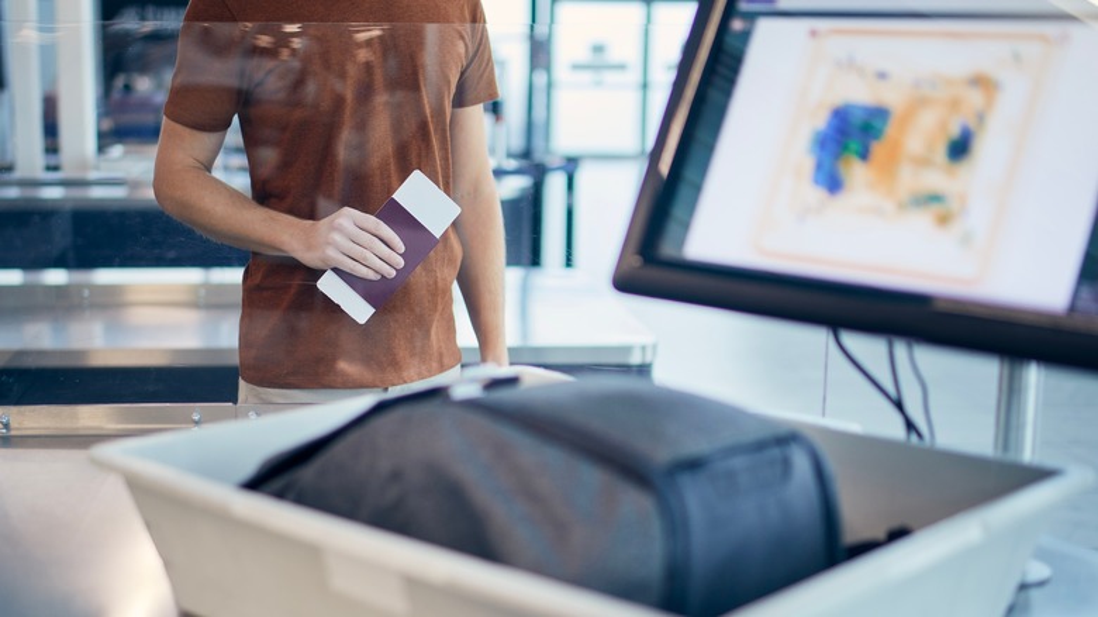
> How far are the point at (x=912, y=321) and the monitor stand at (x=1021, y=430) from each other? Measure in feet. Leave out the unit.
1.0
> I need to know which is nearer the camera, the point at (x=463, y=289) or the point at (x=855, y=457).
point at (x=855, y=457)
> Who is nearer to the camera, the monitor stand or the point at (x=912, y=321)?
point at (x=912, y=321)
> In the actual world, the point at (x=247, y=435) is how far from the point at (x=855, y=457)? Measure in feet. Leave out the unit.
1.7
